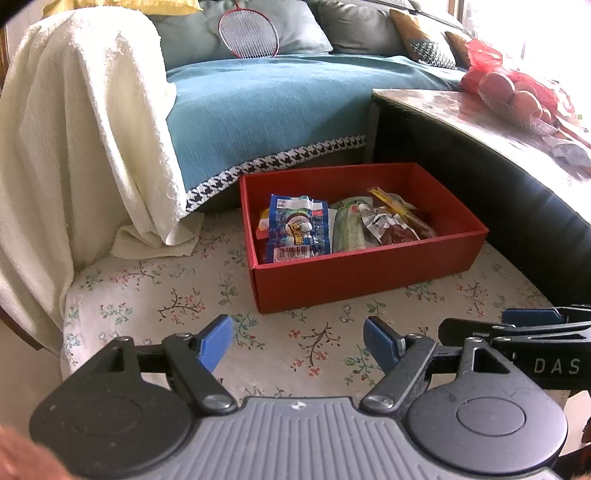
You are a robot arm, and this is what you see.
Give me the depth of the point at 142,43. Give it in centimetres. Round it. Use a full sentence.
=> In camera coordinates, the point at 142,43 has a depth of 20 cm.
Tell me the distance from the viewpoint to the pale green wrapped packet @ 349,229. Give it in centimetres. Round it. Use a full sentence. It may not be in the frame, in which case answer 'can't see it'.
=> From where the picture was taken, the pale green wrapped packet @ 349,229 is about 36 cm away.
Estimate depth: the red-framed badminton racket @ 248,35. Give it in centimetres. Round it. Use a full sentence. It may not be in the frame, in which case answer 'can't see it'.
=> The camera is separated from the red-framed badminton racket @ 248,35 by 66 cm.
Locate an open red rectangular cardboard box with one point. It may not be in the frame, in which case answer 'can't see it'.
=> 354,274
